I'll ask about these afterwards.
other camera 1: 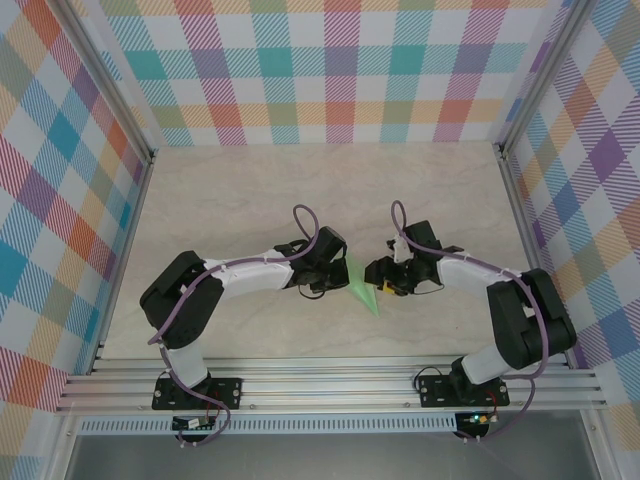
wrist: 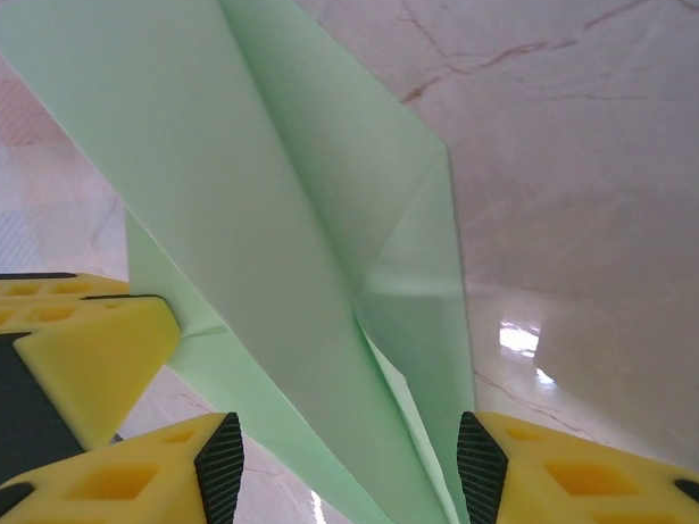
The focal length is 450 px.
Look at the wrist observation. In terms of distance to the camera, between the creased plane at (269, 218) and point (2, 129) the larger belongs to point (2, 129).
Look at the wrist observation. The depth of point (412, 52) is 4.0 in.
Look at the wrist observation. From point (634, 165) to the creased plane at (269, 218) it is 3.3 in.
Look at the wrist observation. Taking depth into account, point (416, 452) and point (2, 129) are 15.2 in apart.
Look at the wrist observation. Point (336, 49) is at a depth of 4.5 in.
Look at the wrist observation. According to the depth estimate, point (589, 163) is 3.3 in from the camera.
